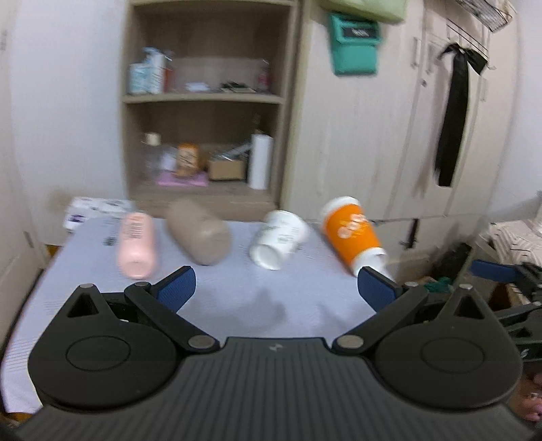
Give me the depth of pixel x=196, y=155. -> About 89.7 centimetres from the camera.
Tell me the distance between the camera and pixel x=230, y=51. -> Looks like 80.9 centimetres.
whats closer to the camera pixel x=297, y=12 or pixel x=175, y=54 -> It looks like pixel x=297, y=12 is nearer.
What's the camera's distance to pixel x=147, y=71? -> I'd estimate 58.6 centimetres.
Distance from pixel x=175, y=54 to pixel x=147, y=71? -> About 26.1 centimetres apart.
Answer this for the image: pixel x=402, y=140 closer to the camera than pixel x=155, y=248? (yes/no) -> no
Measure the straight-line distance from pixel x=196, y=155 to pixel x=402, y=140. -> Close to 72.6 centimetres.
Distance between pixel x=155, y=248 and pixel x=230, y=51 please -> 79.8 centimetres or so.
